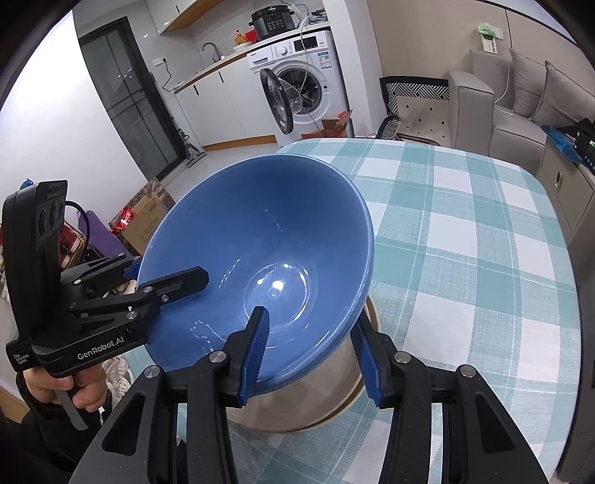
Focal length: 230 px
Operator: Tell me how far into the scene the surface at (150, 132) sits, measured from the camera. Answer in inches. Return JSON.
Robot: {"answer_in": 63.3}
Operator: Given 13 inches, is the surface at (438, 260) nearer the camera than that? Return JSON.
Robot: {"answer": true}
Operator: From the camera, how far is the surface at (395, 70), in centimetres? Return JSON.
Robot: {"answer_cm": 116.1}
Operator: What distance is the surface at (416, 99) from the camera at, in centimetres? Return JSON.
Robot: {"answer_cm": 126.4}
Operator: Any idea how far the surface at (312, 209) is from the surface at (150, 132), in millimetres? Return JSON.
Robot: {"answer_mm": 2464}
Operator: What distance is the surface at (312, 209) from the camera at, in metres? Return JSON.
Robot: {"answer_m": 0.164}
